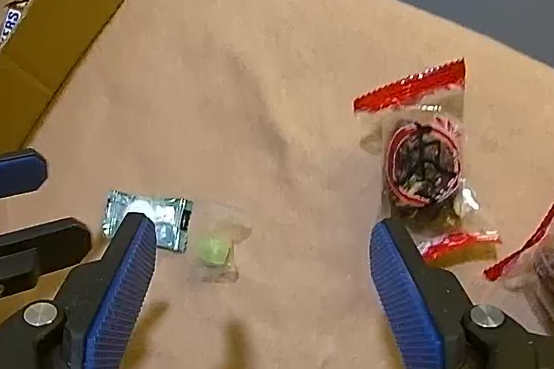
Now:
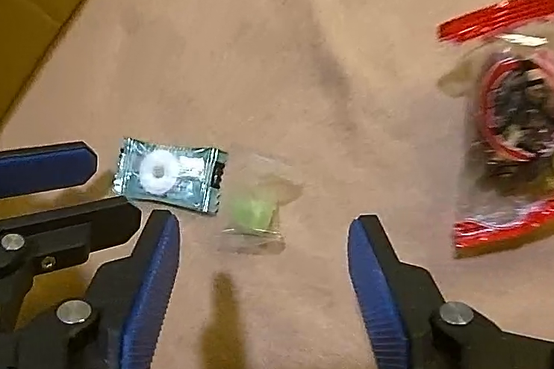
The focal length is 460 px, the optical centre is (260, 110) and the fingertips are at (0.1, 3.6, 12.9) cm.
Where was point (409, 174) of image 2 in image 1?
[336, 217]
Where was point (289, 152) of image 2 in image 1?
[240, 201]
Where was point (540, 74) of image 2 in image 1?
[436, 136]
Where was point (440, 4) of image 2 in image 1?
[366, 76]
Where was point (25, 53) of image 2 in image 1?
[23, 116]
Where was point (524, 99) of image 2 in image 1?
[422, 156]
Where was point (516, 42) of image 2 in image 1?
[419, 110]
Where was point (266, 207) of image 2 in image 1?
[223, 245]
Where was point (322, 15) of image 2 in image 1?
[268, 89]
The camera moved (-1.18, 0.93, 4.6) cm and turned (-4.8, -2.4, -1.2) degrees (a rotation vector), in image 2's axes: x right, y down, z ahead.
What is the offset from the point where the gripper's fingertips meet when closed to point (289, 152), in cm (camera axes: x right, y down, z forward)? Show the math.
In image 1: (240, 201)
Lens distortion: small
Corrected for the turn = (240, 201) rotated by (4.8, 2.4, 1.2) degrees = (258, 161)
Parallax in x = 258 − 289 = -31 px
Pixels from centre = 258 − 260 = -2 px
Depth = (focal length × move right − pixels from centre × move ahead) / parallax = (460 × (-1.18) − (-2) × 4.6) / (-31) = (-542.8 − (-9.2)) / (-31) = -533.6 / (-31) = 17.2 cm
Right of the camera = (x − centre x) × depth / focal length = (289 − 260) × 17.2 / 460 = 1.1 cm
Down from the camera = (y − centre y) × depth / focal length = (152 − 110) × 17.2 / 460 = 1.6 cm
From the fingertips = (right, down, depth) − fingertips = (1.1, 1.6, 17.2) − (0.1, 3.6, 12.9) = (1.0, -2.0, 4.3) cm
If I closed now, would that point be between the fingertips? no
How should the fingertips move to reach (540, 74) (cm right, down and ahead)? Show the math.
In image 1: (436, 136)
Lens distortion: too large to triangulate
Estimated depth ≈ 13.0 cm
Right of the camera ≈ 9.2 cm
Down from the camera ≈ -1.2 cm
From the fingertips = (right, down, depth) − fingertips = (9.2, -1.2, 13.0) − (0.1, 3.6, 12.9) = (9.1, -4.8, 0.1) cm
If I closed now, would that point be between the fingertips? no
